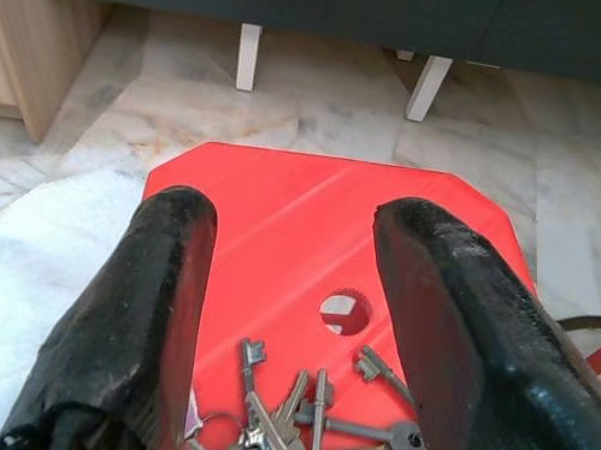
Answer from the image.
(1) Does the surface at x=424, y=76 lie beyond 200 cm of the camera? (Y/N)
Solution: N
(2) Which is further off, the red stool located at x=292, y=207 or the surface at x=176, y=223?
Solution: the red stool located at x=292, y=207
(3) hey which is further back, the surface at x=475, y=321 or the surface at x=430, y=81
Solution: the surface at x=430, y=81
